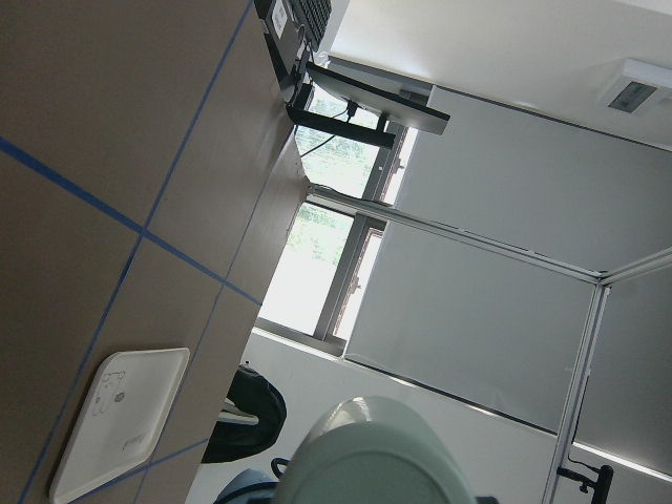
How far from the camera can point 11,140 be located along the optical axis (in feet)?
1.351

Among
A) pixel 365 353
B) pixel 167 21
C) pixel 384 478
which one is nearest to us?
pixel 384 478

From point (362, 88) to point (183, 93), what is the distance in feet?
1.562

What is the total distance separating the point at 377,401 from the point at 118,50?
0.474 m

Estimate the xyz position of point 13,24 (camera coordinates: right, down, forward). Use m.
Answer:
(-0.252, -0.179, 0.377)

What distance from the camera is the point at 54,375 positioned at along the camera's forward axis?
22.89 inches

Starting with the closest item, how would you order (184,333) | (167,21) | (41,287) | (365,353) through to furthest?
(41,287) < (167,21) < (184,333) < (365,353)

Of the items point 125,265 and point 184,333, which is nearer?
point 125,265

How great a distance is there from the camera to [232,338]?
1.250 m

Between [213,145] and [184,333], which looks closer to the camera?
[213,145]

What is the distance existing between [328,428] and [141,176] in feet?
1.769

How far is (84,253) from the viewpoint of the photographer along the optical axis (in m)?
0.558

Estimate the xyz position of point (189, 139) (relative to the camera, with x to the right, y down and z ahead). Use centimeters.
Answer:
(-21.1, -16.5, 70.1)

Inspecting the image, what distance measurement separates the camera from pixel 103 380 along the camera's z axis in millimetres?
687

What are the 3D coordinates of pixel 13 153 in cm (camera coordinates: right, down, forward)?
(-27.8, -8.7, 41.9)

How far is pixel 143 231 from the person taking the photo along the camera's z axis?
2.178 feet

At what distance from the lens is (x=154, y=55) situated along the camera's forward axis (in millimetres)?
560

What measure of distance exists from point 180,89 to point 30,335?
0.345m

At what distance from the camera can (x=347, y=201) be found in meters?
1.460

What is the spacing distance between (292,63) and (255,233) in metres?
0.394

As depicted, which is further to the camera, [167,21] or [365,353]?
[365,353]

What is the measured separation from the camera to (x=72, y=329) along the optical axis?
0.587 metres

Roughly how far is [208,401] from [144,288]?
0.592 m
